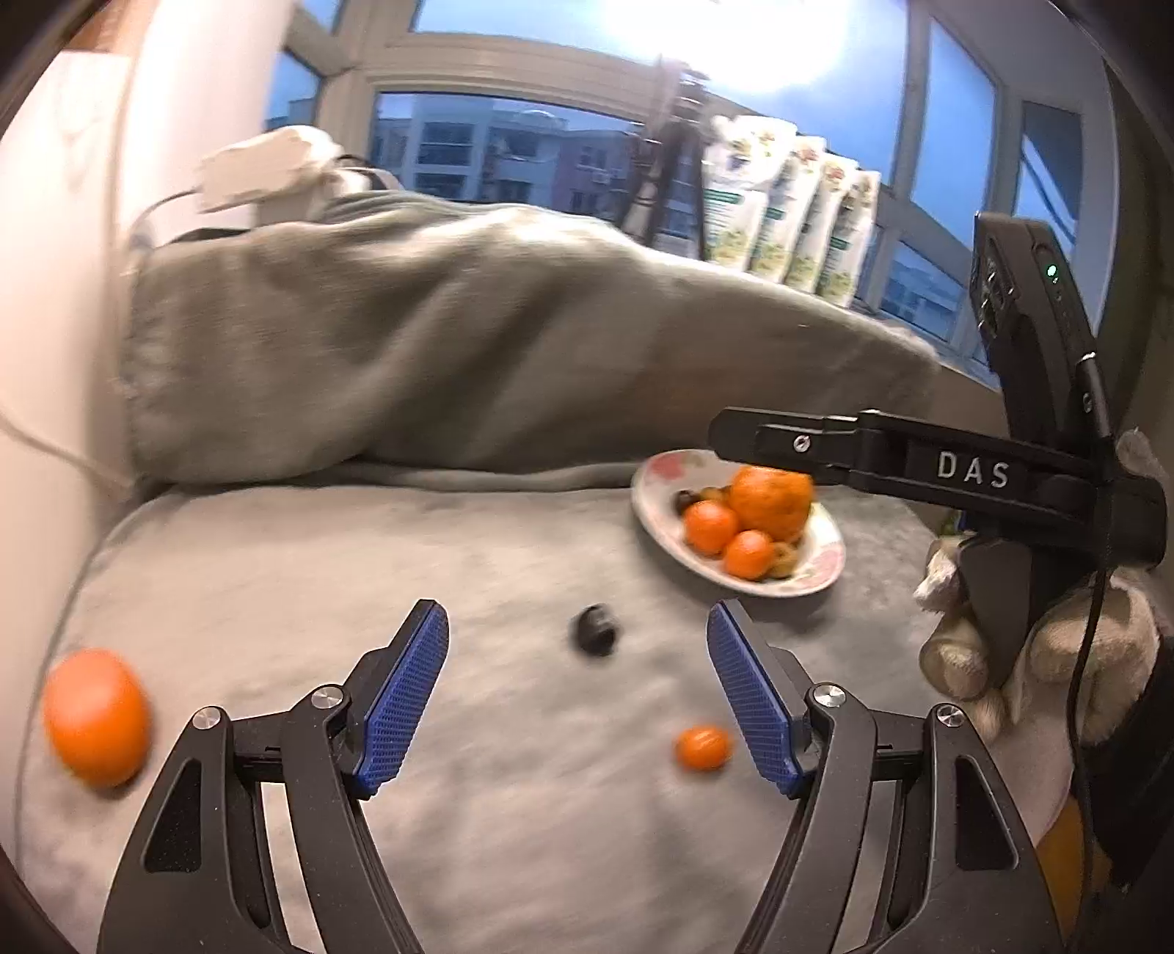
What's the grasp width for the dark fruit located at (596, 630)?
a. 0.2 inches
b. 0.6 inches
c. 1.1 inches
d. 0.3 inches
c
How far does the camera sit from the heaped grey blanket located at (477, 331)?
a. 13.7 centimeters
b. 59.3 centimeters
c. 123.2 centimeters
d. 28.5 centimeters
d
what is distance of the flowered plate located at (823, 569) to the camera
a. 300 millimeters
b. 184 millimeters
a
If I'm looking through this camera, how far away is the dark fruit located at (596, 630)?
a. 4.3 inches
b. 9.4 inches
b
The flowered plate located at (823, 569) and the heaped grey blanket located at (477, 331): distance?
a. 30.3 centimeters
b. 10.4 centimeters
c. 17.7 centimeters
a
